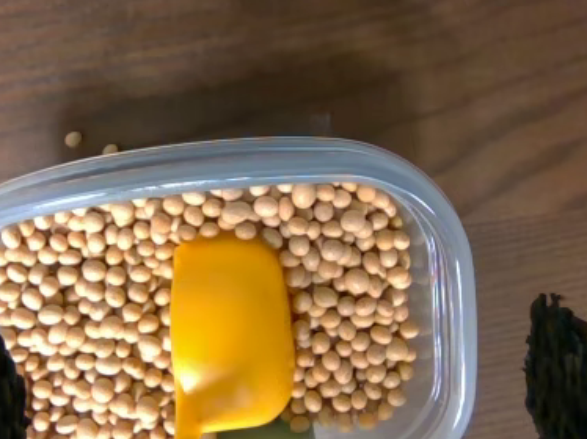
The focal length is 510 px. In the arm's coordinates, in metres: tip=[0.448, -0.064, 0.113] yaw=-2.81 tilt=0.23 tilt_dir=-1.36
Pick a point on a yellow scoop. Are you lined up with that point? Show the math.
Yellow scoop: at (233, 342)
Spot straight below the gripper: (249, 259)
Error right in the picture ≈ -0.005 m
Error up in the picture ≈ -0.024 m
Picture right, in the arm's axes = (cos(yaw), sin(yaw)) = (cos(-2.81), sin(-2.81)) = (-0.946, -0.326)
Picture up, in the arm's axes = (-sin(yaw), cos(yaw)) = (0.326, -0.946)
Move = error right * picture right + error up * picture up = -0.005 * (-0.946, -0.326) + (-0.024) * (0.326, -0.946) = (-0.003, 0.024) m
Goal = tip + move = (0.448, -0.064) + (-0.003, 0.024) = (0.445, -0.040) m
Length of the move = sqrt((-0.003)^2 + 0.024^2) = 0.024 m
Lined up (within 0.02 m)? 0.024 >= 0.02, so no
